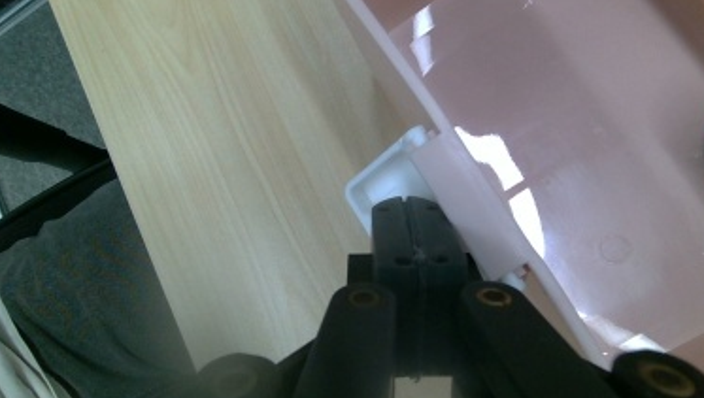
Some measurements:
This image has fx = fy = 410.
What's farther from the viewpoint: pixel (391, 8) or the box floor at (614, 170)? Reply in plain English.
Answer: Pixel (391, 8) is further.
Which one is more in the foreground, pixel (140, 281) or pixel (672, 331)? Reply in plain English.
Answer: Pixel (672, 331) is in front.
What's the front-to-back distance from pixel (176, 104) to pixel (17, 193), relative to the camera? Reply in plain English.
Answer: About 0.804 m.
Estimate, in the real 3D scene, the distance from the box floor at (614, 170) to pixel (140, 281). Reply in plain English.
Answer: Looks like 0.326 m.
Pixel (620, 236) is how far from the camera? Reply in plain English.
Answer: It's roughly 0.186 m from the lens.
